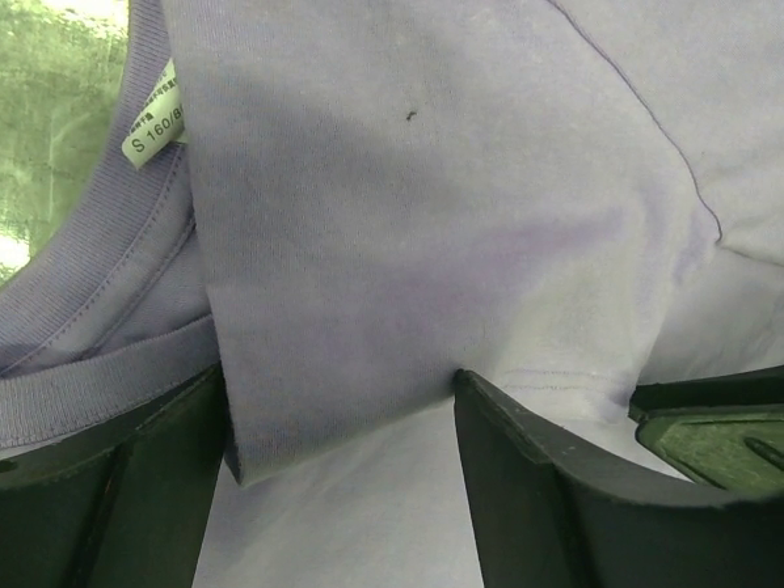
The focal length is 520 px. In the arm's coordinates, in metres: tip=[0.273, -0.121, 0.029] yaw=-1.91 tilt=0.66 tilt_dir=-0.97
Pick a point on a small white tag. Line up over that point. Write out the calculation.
Small white tag: pixel (159, 125)
Going straight down, the gripper lands at: (333, 368)
Offset right in the image ~ -0.040 m
Offset up in the image ~ 0.070 m
Image right, in the arm's axes = (cos(yaw), sin(yaw)) = (cos(-1.91), sin(-1.91)) = (-0.333, -0.943)
Image up, in the arm's axes = (-sin(yaw), cos(yaw)) = (0.943, -0.333)
Move = offset right * image right + offset up * image up = -0.040 * (-0.333, -0.943) + 0.070 * (0.943, -0.333) = (0.079, 0.014) m
New position = tip + move = (0.273, -0.121) + (0.079, 0.014) = (0.352, -0.107) m
Length of the move = sqrt(0.079**2 + 0.014**2) = 0.080 m
Lined up already (within 0.02 m)? 0.080 >= 0.02, so no
